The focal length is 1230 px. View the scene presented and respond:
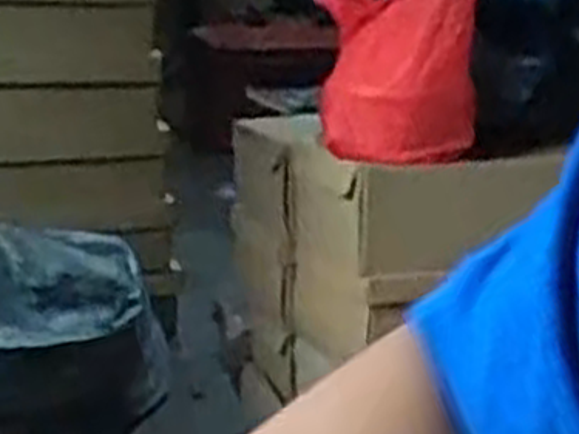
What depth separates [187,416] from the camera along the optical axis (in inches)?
71.05

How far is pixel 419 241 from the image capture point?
3.722 feet

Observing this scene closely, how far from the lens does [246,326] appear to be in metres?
1.582

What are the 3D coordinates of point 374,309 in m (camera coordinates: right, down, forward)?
(0.078, 0.085, 1.129)

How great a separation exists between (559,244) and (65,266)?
1474 mm

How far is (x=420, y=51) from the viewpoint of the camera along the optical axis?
3.602 feet

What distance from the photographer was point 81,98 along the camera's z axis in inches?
70.81

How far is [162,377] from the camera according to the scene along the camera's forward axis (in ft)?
5.772

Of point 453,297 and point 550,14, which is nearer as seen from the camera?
point 453,297

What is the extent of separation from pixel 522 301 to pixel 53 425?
1419mm

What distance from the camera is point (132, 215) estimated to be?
215.4 cm

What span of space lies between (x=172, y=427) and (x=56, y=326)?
22.2cm

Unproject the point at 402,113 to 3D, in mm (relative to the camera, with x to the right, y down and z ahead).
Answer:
(101, -93, 1102)

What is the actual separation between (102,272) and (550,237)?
4.870ft

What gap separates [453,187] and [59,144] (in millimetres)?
926

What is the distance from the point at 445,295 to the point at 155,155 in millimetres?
1703

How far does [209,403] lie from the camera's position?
1.820 metres

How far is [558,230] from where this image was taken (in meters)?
0.281

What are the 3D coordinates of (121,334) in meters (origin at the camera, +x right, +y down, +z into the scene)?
(-0.228, 0.161, 1.726)
